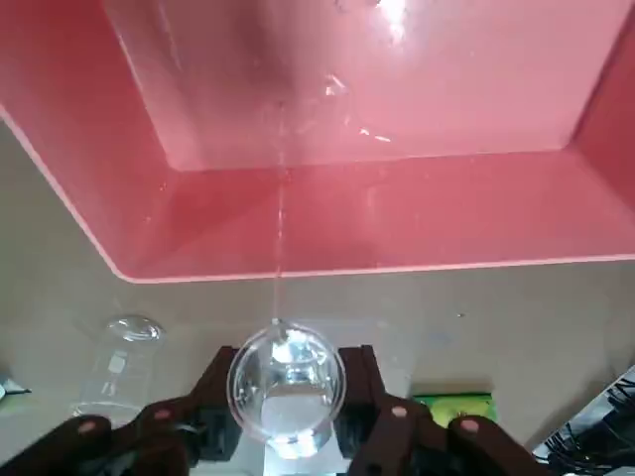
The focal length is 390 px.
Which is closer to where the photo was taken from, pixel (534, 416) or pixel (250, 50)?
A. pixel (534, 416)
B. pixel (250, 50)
B
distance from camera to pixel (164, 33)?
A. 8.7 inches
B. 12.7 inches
A
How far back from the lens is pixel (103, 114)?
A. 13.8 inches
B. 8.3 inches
B
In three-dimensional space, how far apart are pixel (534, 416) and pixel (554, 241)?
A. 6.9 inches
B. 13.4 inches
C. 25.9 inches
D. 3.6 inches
C
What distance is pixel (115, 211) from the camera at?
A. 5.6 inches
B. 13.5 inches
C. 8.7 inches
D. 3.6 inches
C
